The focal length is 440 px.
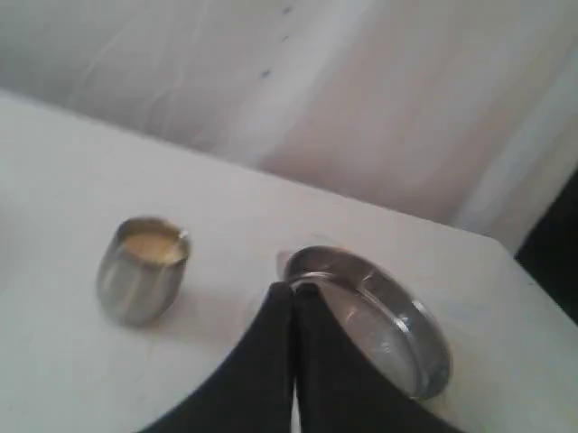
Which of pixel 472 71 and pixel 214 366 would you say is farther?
pixel 472 71

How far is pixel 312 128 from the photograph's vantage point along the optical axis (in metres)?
0.842

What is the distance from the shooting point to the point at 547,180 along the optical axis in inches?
39.77

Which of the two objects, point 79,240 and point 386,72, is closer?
point 79,240

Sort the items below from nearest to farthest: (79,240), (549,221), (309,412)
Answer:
(309,412)
(79,240)
(549,221)

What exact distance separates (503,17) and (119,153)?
695 millimetres

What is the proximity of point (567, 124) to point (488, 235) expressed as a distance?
29.7 centimetres

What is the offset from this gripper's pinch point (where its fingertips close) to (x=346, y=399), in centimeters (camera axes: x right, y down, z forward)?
(0.7, -0.1, -5.2)

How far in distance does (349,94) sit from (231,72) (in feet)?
0.714

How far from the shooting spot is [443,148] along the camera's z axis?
921mm

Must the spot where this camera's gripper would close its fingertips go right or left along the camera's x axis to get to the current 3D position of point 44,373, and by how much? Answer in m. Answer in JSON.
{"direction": "left", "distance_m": 0.185}

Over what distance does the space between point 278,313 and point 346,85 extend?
75.6 cm

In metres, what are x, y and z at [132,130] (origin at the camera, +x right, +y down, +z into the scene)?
(-0.273, -0.116, 0.785)

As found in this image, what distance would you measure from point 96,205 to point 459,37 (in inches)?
26.19

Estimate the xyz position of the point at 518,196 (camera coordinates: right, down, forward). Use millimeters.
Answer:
(525, -1, 1019)

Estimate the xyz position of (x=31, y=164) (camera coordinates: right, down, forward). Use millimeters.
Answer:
(-319, -40, 559)

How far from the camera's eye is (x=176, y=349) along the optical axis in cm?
40.8

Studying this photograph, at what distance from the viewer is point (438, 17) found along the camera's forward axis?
77.4cm

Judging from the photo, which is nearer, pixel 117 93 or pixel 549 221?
pixel 117 93

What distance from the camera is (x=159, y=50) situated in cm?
72.5

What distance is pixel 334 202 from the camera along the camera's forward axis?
860mm

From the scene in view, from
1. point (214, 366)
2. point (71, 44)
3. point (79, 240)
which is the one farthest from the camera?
point (71, 44)

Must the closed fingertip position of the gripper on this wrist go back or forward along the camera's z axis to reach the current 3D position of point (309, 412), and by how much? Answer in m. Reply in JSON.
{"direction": "back", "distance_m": 0.053}

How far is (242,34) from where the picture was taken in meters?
0.734

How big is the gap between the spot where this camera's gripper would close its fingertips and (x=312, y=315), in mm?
24

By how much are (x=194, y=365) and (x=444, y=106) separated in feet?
2.271

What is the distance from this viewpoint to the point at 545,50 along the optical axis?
842 mm
